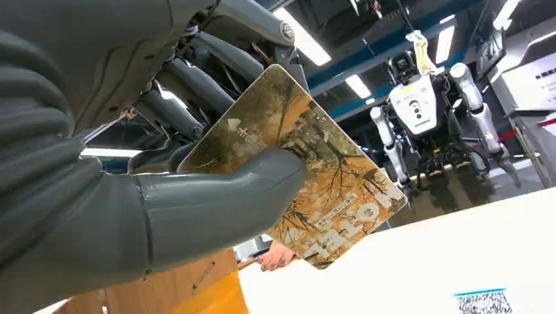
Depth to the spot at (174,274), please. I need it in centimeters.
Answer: Somewhere near 18.8 centimeters.
